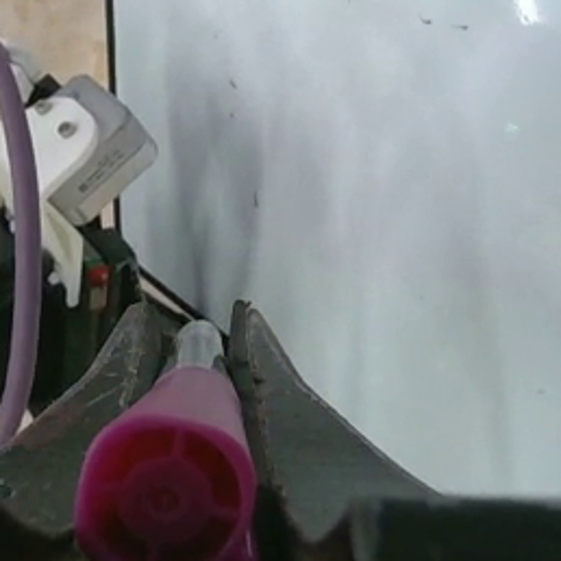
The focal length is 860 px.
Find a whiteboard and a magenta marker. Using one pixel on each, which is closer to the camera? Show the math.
Whiteboard: pixel (516, 179), depth ~ 26.1 cm
Magenta marker: pixel (168, 481), depth ~ 7.0 cm
Compare the depths: 7.0 < 26.1
Answer: magenta marker
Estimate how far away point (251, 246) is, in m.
0.359
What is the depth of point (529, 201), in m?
0.260
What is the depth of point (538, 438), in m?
0.278
